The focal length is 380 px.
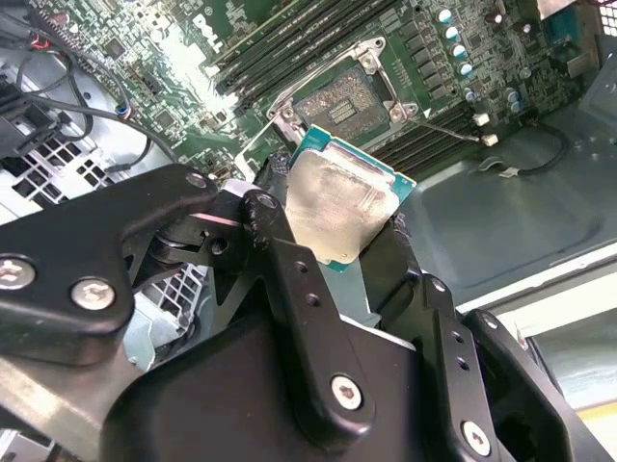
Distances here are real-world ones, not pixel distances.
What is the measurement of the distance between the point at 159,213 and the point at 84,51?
0.855 ft

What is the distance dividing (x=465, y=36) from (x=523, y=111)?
0.079 m

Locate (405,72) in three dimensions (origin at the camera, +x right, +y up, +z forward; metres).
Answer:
(0.073, 0.116, 0.281)

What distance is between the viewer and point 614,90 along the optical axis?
0.220 metres

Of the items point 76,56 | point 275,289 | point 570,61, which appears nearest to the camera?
point 275,289

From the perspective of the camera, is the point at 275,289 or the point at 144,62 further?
the point at 144,62

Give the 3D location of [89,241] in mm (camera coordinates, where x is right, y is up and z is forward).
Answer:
(-40, -2, 70)

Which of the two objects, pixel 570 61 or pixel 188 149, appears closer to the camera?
pixel 570 61

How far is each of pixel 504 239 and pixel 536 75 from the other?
0.134m

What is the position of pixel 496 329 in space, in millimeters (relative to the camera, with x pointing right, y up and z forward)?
(54, -28, 107)

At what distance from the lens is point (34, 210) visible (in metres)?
0.265

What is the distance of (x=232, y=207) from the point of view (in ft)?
0.377

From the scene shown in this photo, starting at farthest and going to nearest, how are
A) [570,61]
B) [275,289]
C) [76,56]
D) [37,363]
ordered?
[76,56] > [570,61] > [275,289] > [37,363]

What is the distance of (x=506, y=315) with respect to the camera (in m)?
0.213

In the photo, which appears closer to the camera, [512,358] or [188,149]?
[512,358]

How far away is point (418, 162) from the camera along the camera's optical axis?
32.1 centimetres

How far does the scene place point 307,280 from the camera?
0.272 feet

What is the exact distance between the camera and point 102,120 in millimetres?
320

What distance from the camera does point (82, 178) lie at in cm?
31.6

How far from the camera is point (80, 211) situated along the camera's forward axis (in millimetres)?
75

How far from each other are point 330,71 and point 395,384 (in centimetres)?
25.1

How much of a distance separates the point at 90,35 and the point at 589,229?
1.141 ft

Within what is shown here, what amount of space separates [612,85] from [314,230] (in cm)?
20.9
